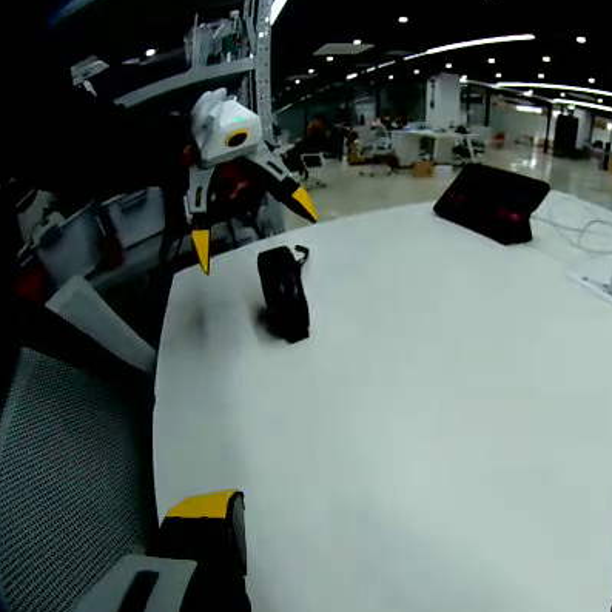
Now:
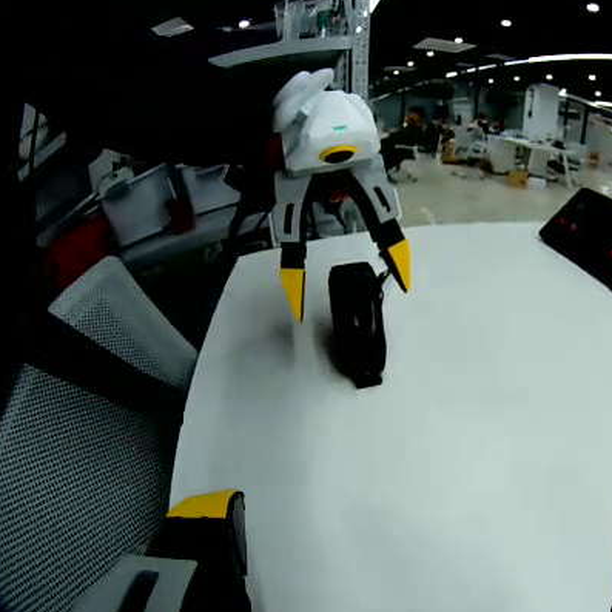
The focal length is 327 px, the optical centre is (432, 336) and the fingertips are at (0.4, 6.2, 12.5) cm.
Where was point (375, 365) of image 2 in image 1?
[301, 322]
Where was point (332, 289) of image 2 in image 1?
[261, 272]
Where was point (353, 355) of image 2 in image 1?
[283, 318]
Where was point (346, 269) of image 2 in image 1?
[269, 253]
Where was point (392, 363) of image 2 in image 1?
[316, 321]
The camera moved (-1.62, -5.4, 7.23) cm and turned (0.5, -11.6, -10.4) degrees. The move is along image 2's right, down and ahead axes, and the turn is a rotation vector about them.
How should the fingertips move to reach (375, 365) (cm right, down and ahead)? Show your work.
Same point in image 1: (301, 322)
Lens distortion: small
Without the rotation = (301, 322) rotated by (-0.5, 11.6, 10.4) degrees = (377, 309)
Parallax in y = 309 - 365 = -56 px
Pixels from centre = 309 - 336 = -27 px
Depth = (focal length · move down - pixels from centre · move ahead) / parallax = (327 · (-5.4) - (-27) · 7.23) / (-56) = (-1765.8 - (-195.21)) / (-56) = -1570.59 / (-56) = 28.0 cm
Right of the camera = (x - centre x) · depth / focal length = (375 - 432) · 28.0 / 327 = -4.9 cm
Down from the camera = (y - centre y) · depth / focal length = (365 - 336) · 28.0 / 327 = 2.5 cm
From the fingertips = (right, down, depth) - fingertips = (-4.9, 2.5, 28.0) - (0.4, 6.2, 12.5) = (-5.3, -3.7, 15.5) cm
Between the fingers? no
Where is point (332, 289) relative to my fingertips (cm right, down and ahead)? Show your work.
Same point in image 1: (261, 272)
Lens distortion: too large to triangulate
Depth by eye ≈ 27.8 cm
Right of the camera ≈ -8.9 cm
Down from the camera ≈ -4.2 cm
From the fingertips = (right, down, depth) - fingertips = (-8.9, -4.2, 27.8) - (0.4, 6.2, 12.5) = (-9.3, -10.4, 15.3) cm
Between the fingers? no
